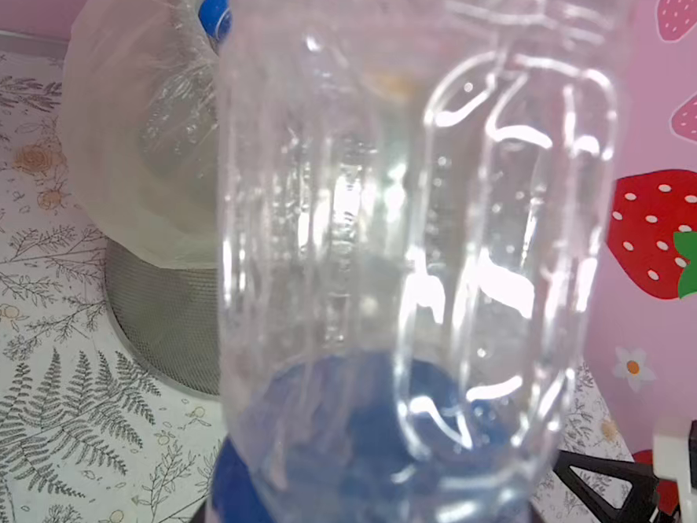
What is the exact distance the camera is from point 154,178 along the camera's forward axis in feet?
0.719

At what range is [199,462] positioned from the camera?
0.436 meters

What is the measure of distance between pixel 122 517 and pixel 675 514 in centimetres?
38.8

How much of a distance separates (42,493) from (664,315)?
75.1 cm

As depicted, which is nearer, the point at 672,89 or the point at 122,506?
the point at 122,506

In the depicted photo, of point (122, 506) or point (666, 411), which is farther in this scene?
point (666, 411)

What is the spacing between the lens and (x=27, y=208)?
448 millimetres

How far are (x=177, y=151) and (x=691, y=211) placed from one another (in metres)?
0.718

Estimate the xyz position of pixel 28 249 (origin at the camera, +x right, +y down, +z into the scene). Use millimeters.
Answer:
(-256, -11, 436)

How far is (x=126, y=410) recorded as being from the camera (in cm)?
42.4

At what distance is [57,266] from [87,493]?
166 millimetres

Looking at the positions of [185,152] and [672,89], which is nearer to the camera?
[185,152]

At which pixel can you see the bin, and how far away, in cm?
(140, 149), 21.9 cm

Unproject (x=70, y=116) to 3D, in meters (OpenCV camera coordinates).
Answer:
(-0.135, -0.067, 0.258)

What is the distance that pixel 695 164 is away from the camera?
2.242 ft

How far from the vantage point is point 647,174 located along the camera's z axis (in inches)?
28.84

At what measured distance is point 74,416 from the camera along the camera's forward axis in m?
0.404

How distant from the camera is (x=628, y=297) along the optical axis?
2.543ft

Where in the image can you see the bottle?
[411, 183]
